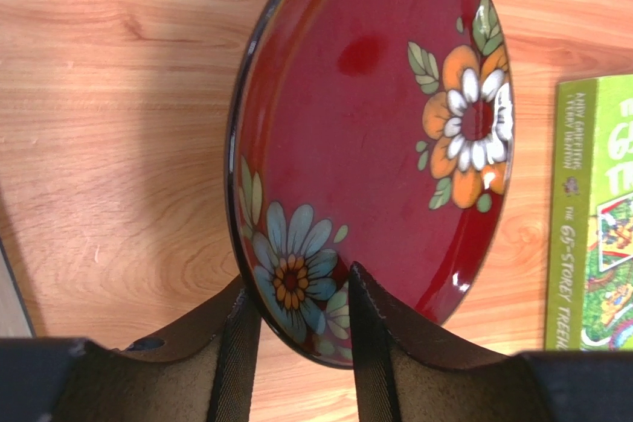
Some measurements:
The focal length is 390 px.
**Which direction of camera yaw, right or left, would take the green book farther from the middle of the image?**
Left

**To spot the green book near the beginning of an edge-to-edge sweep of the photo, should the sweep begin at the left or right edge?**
Right

